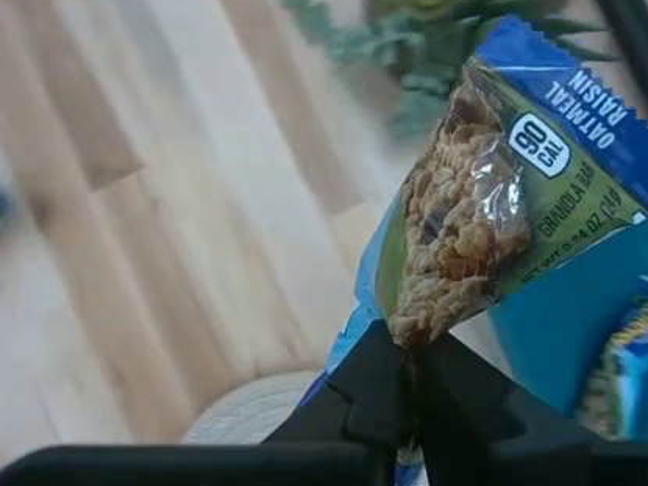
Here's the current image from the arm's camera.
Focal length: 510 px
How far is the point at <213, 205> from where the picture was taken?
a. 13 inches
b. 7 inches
a
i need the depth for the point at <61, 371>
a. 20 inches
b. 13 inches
b
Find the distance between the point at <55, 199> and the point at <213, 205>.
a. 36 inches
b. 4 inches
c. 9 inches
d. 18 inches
b
